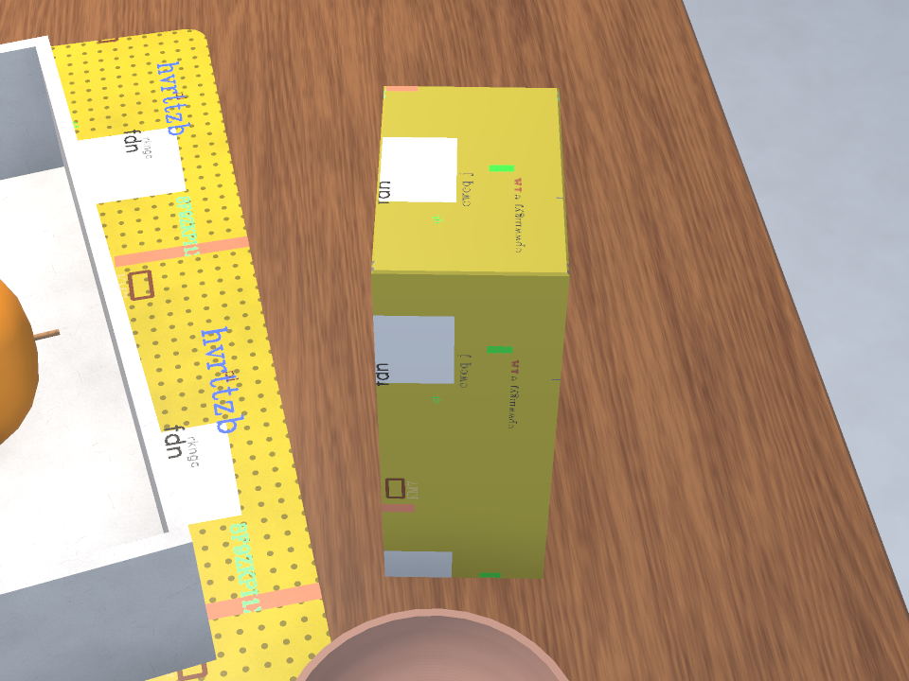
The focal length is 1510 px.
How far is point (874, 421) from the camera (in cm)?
153.6
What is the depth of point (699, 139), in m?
0.767
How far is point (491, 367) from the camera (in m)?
0.495
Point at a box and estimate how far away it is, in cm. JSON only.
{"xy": [469, 326], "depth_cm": 48.1}
